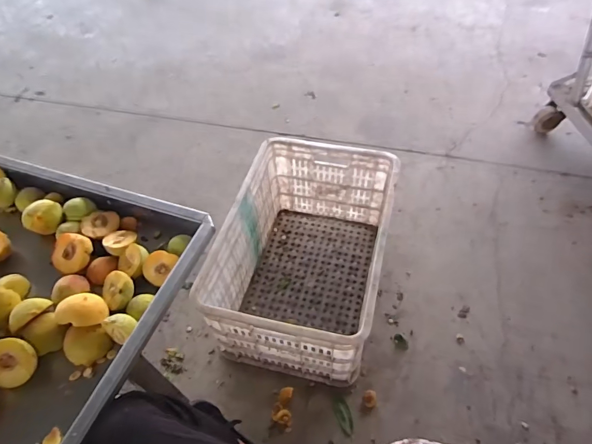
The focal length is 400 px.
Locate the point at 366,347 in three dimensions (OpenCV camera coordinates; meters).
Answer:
(0.181, 0.323, 0.982)

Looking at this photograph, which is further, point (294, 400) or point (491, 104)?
point (491, 104)

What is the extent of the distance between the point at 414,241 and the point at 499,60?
1128 mm

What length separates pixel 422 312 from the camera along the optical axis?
1.031m

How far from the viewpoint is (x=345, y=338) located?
694 mm

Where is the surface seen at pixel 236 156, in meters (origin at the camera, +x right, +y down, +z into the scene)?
(-0.218, -0.235, 1.493)

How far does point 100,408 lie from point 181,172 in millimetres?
1057

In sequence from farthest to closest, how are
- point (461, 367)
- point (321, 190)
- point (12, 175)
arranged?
point (321, 190) > point (461, 367) > point (12, 175)

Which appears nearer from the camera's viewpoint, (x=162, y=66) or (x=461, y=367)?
(x=461, y=367)

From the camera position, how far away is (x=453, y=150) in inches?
57.16

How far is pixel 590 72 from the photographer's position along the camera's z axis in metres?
1.300

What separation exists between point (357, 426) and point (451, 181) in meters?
0.868

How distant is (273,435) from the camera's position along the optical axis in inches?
33.73

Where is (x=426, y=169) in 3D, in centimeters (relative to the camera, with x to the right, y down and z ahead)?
(44.9, -17.3, 137.6)

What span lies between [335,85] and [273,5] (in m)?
0.808

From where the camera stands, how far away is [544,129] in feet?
4.794

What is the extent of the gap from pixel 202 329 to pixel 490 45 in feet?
5.969

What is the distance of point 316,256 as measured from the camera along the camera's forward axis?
1.144m

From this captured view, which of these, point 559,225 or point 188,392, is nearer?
point 188,392

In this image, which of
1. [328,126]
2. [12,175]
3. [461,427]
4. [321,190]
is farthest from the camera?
[328,126]

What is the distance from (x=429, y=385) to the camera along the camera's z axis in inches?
35.40

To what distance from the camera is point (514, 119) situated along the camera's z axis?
5.112 ft

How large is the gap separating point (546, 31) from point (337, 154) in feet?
4.910
